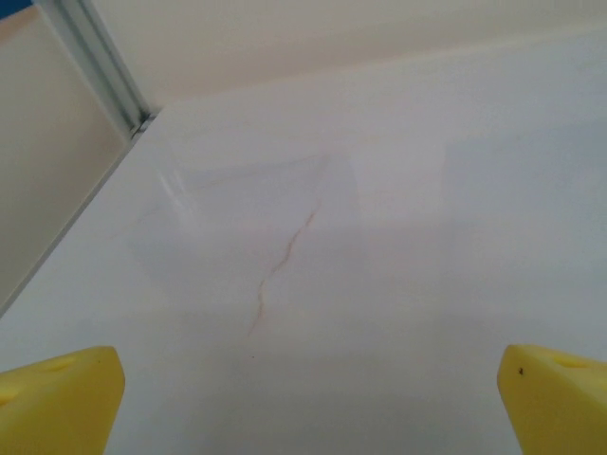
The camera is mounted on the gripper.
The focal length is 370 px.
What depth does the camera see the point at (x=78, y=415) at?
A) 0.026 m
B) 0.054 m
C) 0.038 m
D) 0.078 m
D

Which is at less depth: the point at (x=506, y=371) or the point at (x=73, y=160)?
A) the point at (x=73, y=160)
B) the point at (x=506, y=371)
B

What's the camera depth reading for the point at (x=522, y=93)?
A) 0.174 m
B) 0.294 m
B

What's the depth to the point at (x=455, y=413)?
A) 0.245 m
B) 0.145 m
B

